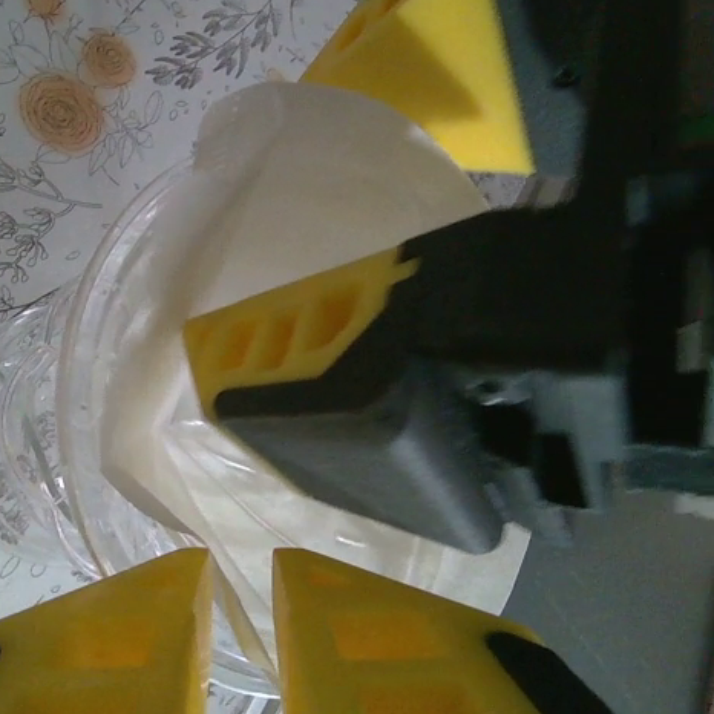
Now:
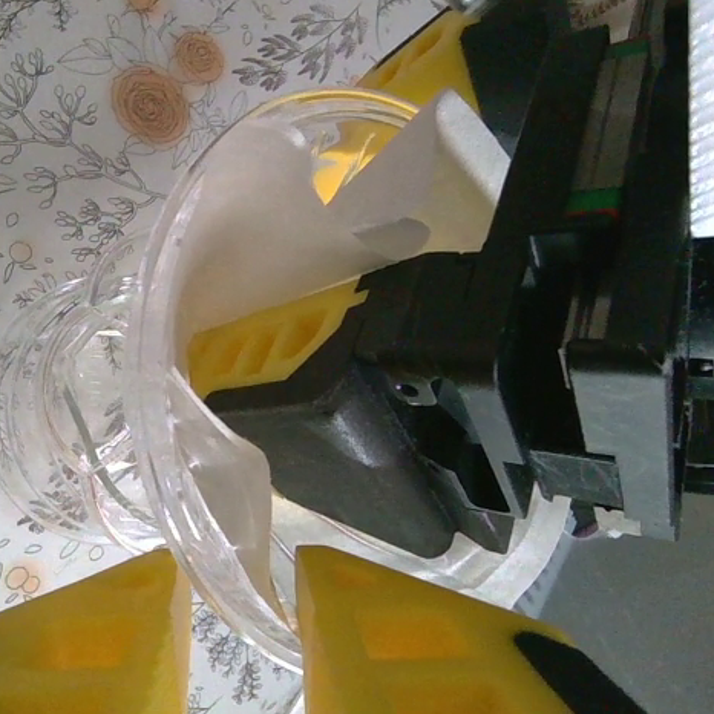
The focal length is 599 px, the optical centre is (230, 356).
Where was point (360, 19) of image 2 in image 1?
[274, 11]
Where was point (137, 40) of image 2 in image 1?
[42, 46]
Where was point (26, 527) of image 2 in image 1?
out of view
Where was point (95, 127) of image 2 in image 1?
[4, 138]
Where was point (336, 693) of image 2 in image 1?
on the gripper
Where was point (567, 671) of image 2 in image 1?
on the gripper
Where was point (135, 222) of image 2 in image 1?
[54, 233]
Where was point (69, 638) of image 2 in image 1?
on the gripper
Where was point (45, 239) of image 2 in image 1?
out of view
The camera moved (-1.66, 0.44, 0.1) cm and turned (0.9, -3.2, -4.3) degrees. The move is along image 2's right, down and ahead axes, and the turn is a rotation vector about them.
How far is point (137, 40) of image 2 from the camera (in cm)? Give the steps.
Same point in image 1: (42, 46)
Lens distortion: small
Without the rotation = (42, 46) rotated by (-0.9, 3.2, 4.3) degrees = (102, 51)
Disparity in x = 102 − 137 = -35 px
Pixels from centre = 102 − 230 = -128 px
Depth = (focal length × move right − pixels from centre × move ahead) ÷ disparity = (599 × (-1.66) − (-128) × 0.1) ÷ (-35) = (-994.34 − (-12.8)) ÷ (-35) = -981.54 ÷ (-35) = 28.0 cm
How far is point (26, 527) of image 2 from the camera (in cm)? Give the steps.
Same point in image 1: out of view, so can't triangulate
Estimated depth ≈ 23.7 cm
